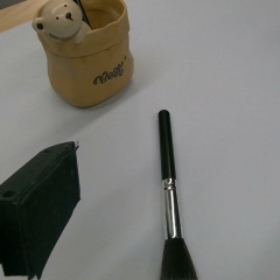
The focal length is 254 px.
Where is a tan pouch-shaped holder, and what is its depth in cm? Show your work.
Pixel: (85, 56)
Edges: (47, 56), (128, 47)
Size in the image = sqrt((128 - 47)^2 + (56 - 47)^2) = 81 px
Actual size ≈ 7.0 cm
Depth = focal length * actual size / size in the image = 254 * 7.0 / 81 = 22.0 cm
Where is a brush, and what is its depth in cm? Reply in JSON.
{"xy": [169, 194], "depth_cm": 19.4}
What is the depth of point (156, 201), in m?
0.20
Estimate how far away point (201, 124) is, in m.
0.24
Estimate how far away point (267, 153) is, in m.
0.23
